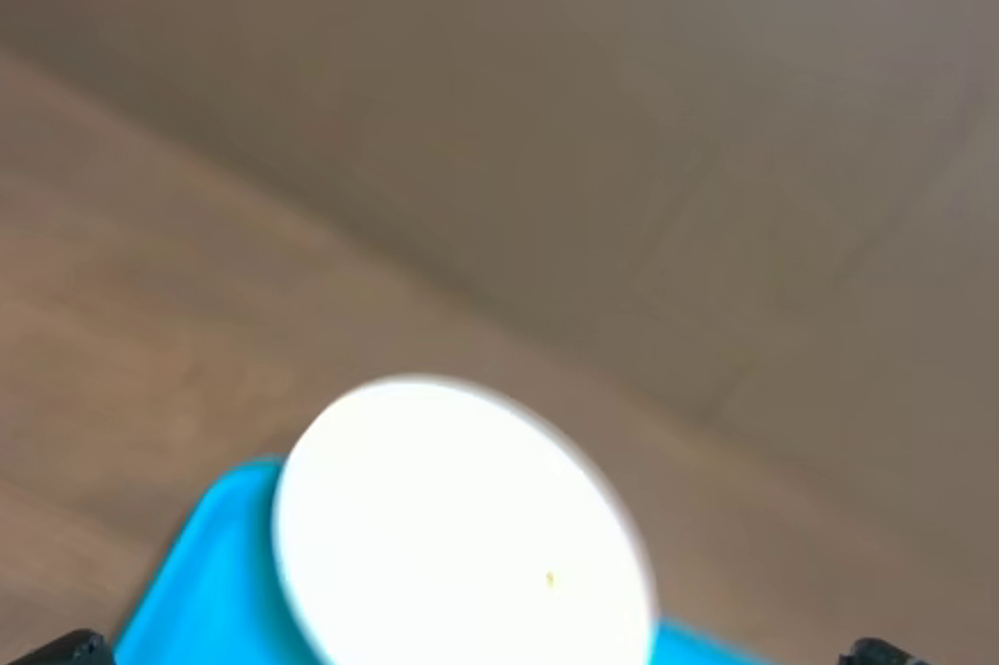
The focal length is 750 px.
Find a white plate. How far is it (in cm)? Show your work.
Position in the image: (465, 577)
Opposite edges: (286, 468), (646, 662)
Size in pixels = sqrt((646 - 286)^2 + (662 - 468)^2) = 409 px
Real size ≈ 18.5 cm
Distance from the camera = focal length * real size / size in pixels = 750 * 18.5 / 409 = 33.9 cm
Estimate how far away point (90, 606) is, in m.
0.257
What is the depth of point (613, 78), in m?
0.524
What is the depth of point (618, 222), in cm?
58.4
